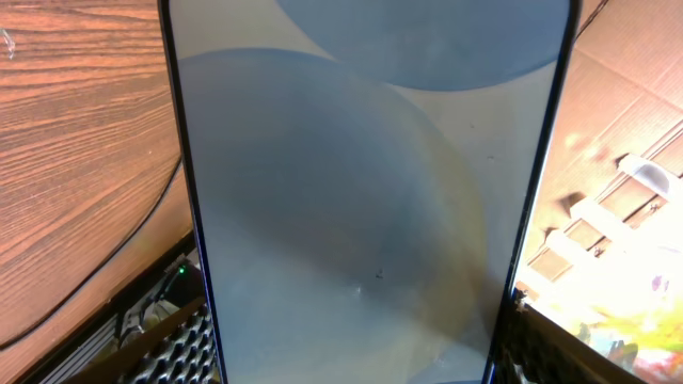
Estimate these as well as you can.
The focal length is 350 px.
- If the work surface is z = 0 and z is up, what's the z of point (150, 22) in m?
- 0.000 metres
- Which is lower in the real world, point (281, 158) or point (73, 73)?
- Point (73, 73)
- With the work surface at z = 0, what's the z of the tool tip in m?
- 0.203 metres
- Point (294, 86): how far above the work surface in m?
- 0.169 metres
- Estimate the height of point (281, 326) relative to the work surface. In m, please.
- 0.191 metres
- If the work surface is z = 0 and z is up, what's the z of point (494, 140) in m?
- 0.208 metres
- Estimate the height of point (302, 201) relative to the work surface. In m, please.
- 0.181 metres
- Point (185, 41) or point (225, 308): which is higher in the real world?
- Point (225, 308)
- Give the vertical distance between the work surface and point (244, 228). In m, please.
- 0.172 metres
